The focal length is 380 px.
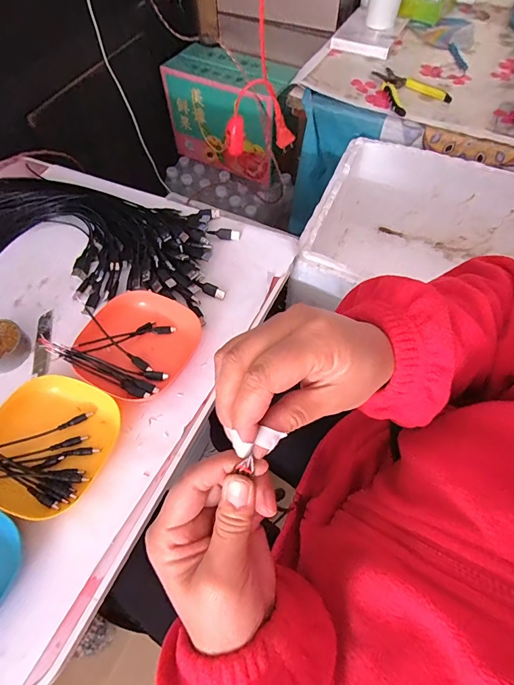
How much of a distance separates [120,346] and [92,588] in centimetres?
25.2

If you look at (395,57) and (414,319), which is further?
(395,57)

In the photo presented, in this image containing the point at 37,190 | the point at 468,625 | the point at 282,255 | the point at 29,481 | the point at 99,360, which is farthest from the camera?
the point at 37,190

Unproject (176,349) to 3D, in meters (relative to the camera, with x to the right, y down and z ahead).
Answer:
(-0.102, 0.009, 0.478)

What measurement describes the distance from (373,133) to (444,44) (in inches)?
12.77

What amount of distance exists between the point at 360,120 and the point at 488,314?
0.586 meters

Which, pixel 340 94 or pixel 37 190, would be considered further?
pixel 340 94

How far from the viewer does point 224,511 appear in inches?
8.43

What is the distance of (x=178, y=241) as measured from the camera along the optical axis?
0.535m

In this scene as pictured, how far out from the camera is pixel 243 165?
103.6 cm

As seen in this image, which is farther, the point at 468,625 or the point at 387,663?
the point at 387,663

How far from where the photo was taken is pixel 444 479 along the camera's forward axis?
0.783 ft

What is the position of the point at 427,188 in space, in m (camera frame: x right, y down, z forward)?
(0.331, -0.298, 0.734)

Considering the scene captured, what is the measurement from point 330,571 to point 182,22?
1120 mm

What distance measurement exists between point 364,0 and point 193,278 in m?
0.892

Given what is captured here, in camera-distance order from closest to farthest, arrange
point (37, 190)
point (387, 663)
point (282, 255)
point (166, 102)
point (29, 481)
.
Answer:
1. point (387, 663)
2. point (29, 481)
3. point (282, 255)
4. point (37, 190)
5. point (166, 102)

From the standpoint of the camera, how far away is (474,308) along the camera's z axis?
30.0 cm

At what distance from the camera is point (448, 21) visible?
2.923ft

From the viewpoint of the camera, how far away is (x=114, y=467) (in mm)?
407

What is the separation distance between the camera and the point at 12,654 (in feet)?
1.080

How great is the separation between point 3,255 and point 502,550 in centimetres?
66.9

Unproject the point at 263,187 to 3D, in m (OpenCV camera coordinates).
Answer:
(0.018, -0.436, 1.063)

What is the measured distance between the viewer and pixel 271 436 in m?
0.207
